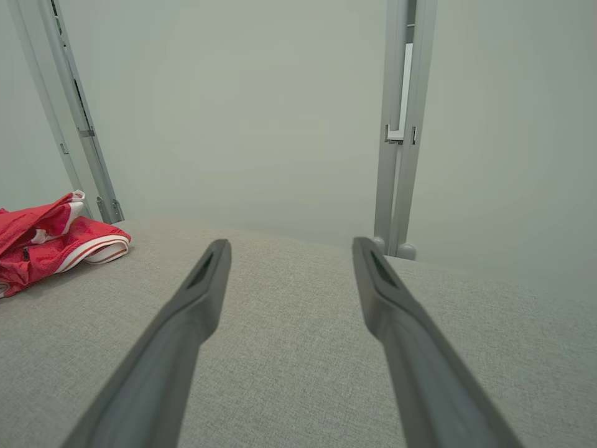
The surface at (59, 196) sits 97.1 centimeters from the camera.
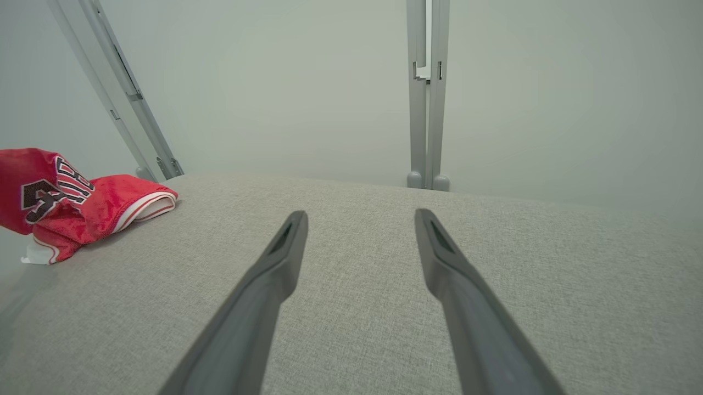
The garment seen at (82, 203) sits 37.7 centimeters from the camera.
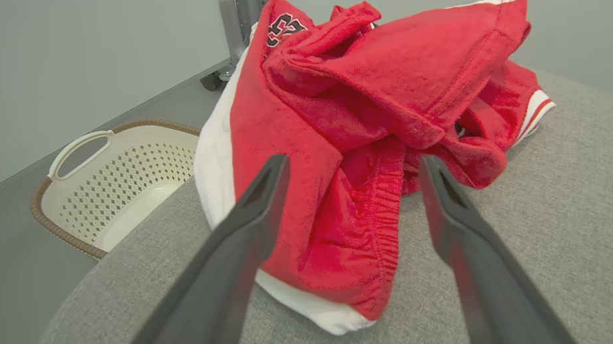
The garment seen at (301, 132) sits 15.2 centimeters from the camera.
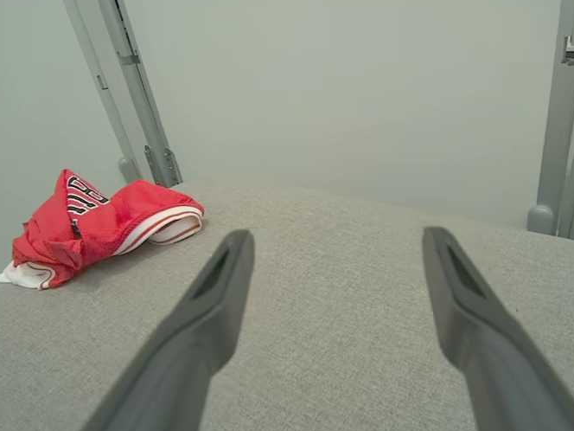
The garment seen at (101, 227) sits 46.5 centimeters from the camera.
